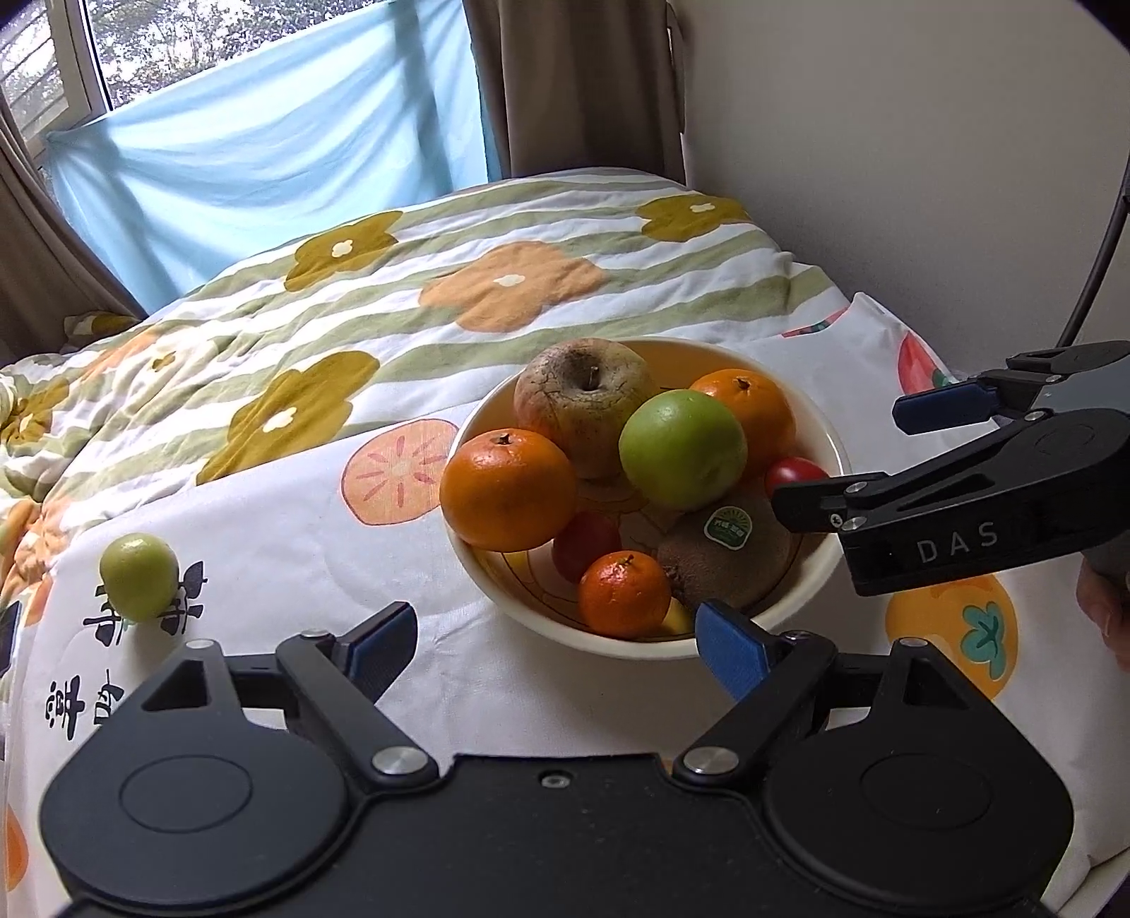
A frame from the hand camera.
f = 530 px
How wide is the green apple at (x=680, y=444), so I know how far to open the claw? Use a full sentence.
A gripper closing on the green apple at (x=680, y=444) needs an opening of about 5.0 cm.
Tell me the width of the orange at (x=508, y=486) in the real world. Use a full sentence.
The orange at (x=508, y=486) is approximately 5.7 cm in width.
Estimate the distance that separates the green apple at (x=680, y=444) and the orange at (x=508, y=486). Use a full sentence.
The green apple at (x=680, y=444) and the orange at (x=508, y=486) sit about 7.0 cm from each other.
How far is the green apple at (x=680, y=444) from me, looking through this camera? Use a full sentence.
The distance between the lens and the green apple at (x=680, y=444) is 20.2 cm.
